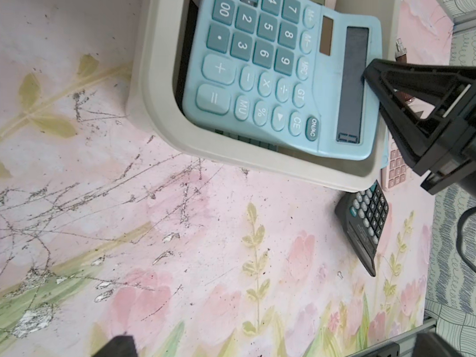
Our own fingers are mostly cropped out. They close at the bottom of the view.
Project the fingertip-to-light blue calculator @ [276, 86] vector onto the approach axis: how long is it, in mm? 177 mm
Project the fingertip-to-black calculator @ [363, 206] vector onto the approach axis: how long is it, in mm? 352 mm
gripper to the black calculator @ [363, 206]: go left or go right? right
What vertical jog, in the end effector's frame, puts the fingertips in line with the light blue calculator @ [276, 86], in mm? up: 48 mm
